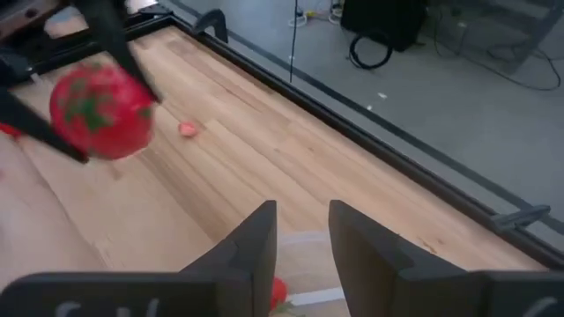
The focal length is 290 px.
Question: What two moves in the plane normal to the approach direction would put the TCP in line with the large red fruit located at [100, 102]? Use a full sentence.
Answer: The end effector points straight at the large red fruit located at [100, 102] after shifting 9.9 cm left and 3.3 cm up.

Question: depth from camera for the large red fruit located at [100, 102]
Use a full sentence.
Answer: The distance between the lens and the large red fruit located at [100, 102] is 14.0 cm.

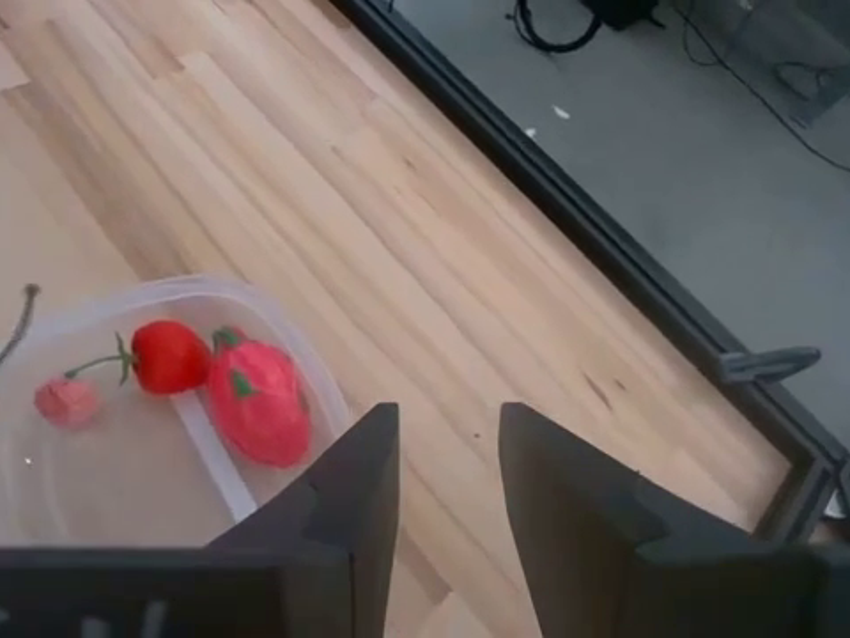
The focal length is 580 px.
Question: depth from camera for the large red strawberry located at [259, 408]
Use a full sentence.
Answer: The distance between the lens and the large red strawberry located at [259, 408] is 27.6 cm.

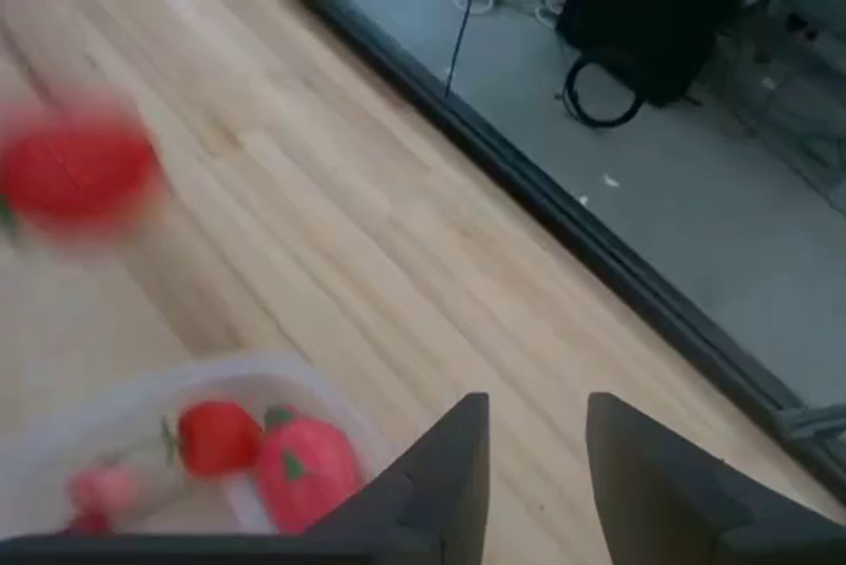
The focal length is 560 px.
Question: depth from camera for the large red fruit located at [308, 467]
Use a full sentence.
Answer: The distance between the lens and the large red fruit located at [308, 467] is 25.9 cm.

